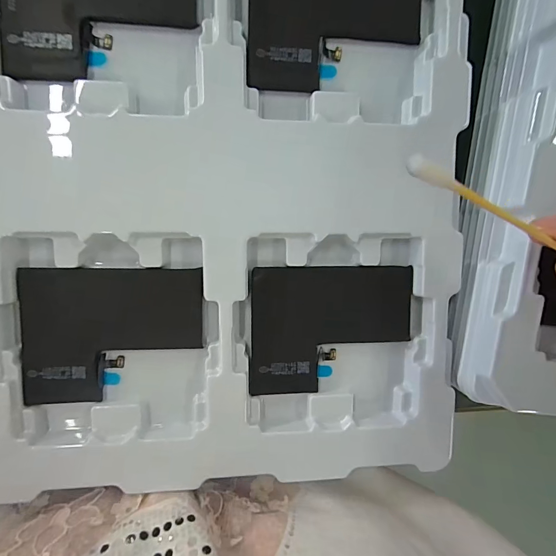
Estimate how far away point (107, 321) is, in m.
0.159
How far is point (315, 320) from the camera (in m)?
0.169
